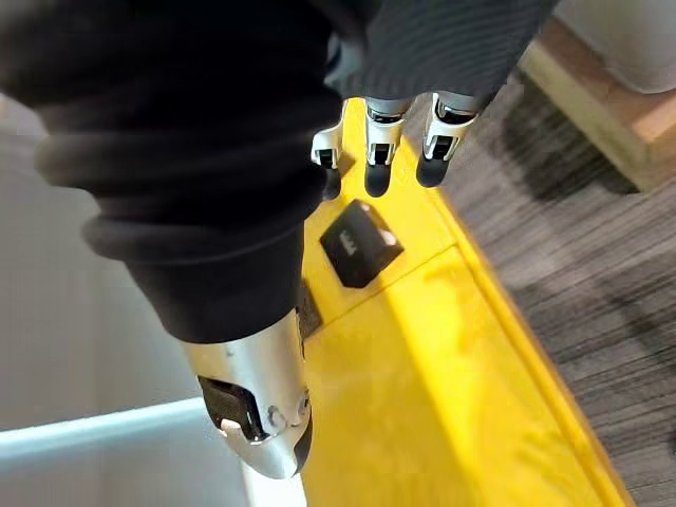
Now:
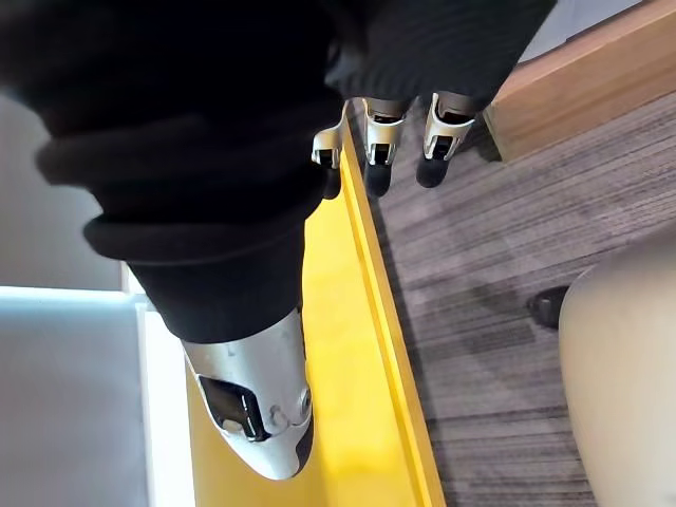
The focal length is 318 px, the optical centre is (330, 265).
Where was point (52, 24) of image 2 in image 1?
on the gripper
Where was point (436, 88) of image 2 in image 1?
on the gripper
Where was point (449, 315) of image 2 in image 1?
[623, 388]
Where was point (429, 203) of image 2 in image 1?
[553, 253]
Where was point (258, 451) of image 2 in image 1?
on the gripper
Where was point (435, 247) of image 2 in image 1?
[578, 304]
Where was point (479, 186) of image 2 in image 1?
[618, 225]
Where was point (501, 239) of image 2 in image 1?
[670, 285]
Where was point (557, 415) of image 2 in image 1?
out of view
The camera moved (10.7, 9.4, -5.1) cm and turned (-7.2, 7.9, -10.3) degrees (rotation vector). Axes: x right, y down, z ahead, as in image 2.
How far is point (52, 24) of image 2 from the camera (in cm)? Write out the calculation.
Same point in image 1: it moves with the camera, so can't triangulate
Estimated depth ≈ 3.8 cm
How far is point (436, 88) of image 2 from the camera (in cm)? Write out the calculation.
Same point in image 1: it moves with the camera, so can't triangulate
Estimated depth ≈ 7.2 cm
